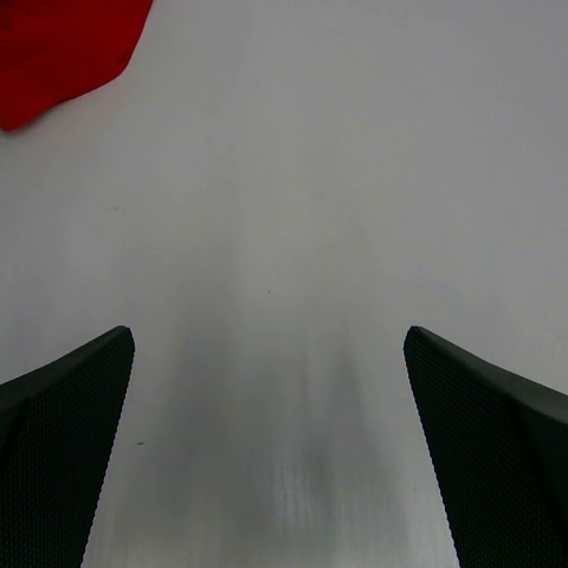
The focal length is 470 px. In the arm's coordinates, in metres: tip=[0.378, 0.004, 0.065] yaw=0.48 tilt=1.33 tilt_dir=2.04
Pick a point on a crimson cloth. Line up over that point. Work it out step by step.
Crimson cloth: pixel (30, 56)
Spot straight below the gripper: (262, 383)
Gap right in the picture: about -0.114 m
Gap up in the picture: about 0.145 m
Picture right, in the arm's axes = (cos(yaw), sin(yaw)) = (cos(0.48), sin(0.48)) = (0.887, 0.462)
Picture up, in the arm's axes = (-sin(yaw), cos(yaw)) = (-0.462, 0.887)
Move = gap right * picture right + gap up * picture up = -0.114 * (0.887, 0.462) + 0.145 * (-0.462, 0.887) = (-0.168, 0.076) m
Target = tip + move = (0.378, 0.004) + (-0.168, 0.076) = (0.210, 0.080) m
Distance to move = sqrt((-0.168)^2 + 0.076^2) = 0.184 m
Lined up to begin with (within 0.02 m)? 0.184 >= 0.02, so no
